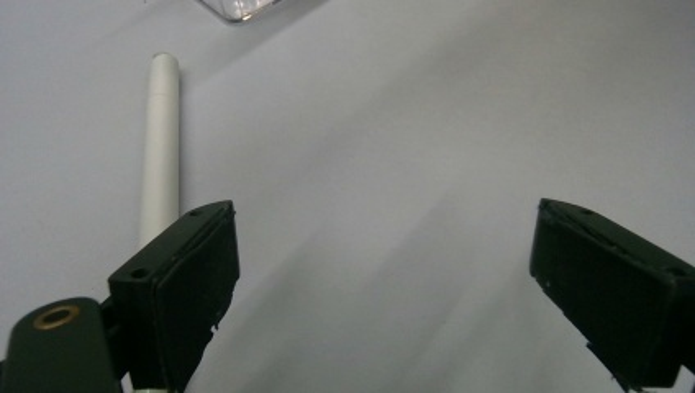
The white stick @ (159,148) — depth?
141 millimetres from the camera.
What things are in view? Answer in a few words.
White stick, clear object's edge, white surface, black gripper jaws
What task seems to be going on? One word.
Grasping
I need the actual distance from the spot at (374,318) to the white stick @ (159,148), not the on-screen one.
106 millimetres
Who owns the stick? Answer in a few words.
Can't tell from the photo
